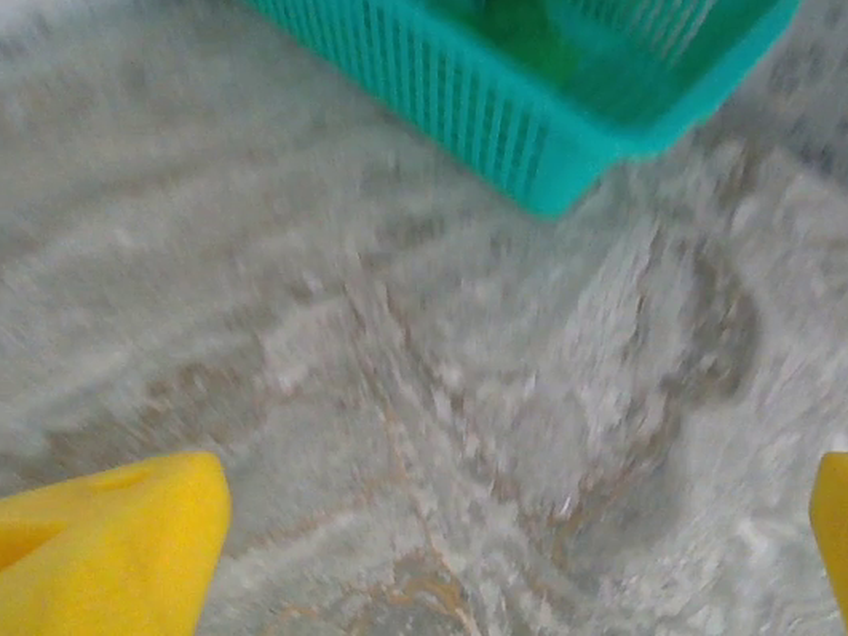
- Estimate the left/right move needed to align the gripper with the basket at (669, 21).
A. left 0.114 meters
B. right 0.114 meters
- B.
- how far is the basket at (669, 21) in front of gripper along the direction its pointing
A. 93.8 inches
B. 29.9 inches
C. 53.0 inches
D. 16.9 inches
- D.
